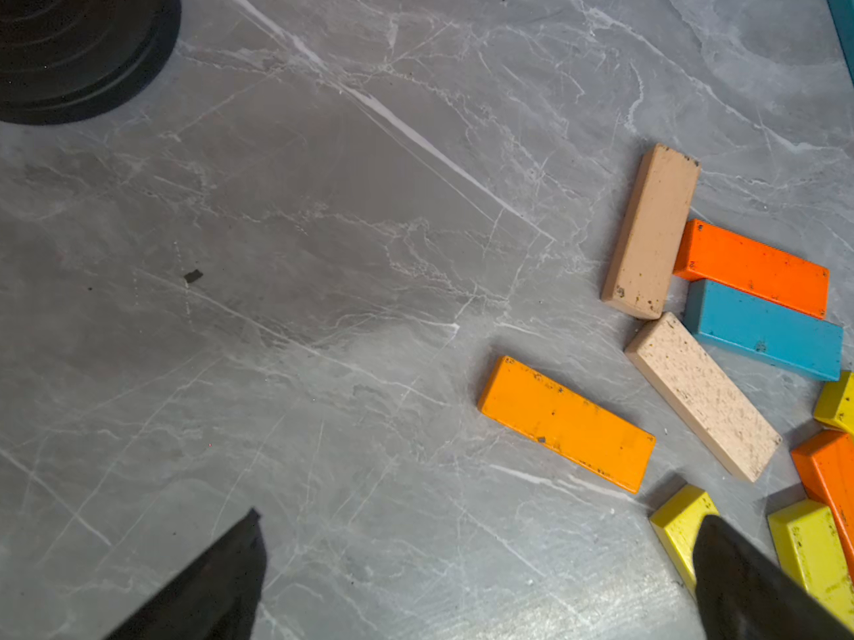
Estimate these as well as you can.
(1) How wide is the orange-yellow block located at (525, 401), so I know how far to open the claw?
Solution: Probably around 1 inch.
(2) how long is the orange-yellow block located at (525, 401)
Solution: It's about 3 inches long.
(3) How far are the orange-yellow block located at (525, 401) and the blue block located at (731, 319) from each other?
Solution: approx 5 inches
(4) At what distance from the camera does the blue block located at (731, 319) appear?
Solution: Estimated at 9 inches.
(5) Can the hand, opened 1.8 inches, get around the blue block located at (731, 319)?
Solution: Yep
